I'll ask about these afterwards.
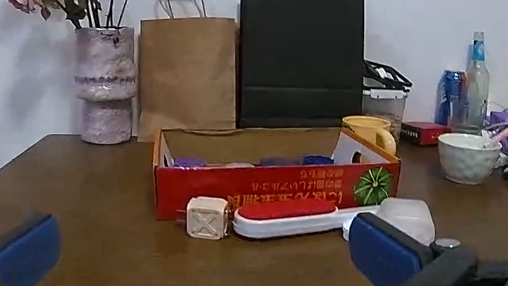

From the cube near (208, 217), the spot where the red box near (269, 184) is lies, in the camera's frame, 3.0 inches right, 1.1 inches up and 2.1 inches forward.
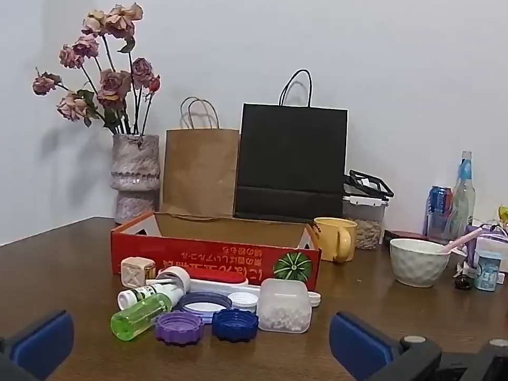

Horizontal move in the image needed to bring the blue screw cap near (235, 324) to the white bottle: left.
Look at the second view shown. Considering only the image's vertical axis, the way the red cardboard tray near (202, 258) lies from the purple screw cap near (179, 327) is up.
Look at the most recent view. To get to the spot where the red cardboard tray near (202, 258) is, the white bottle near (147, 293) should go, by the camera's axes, 2.7 inches right, 1.4 inches up and 4.1 inches forward.
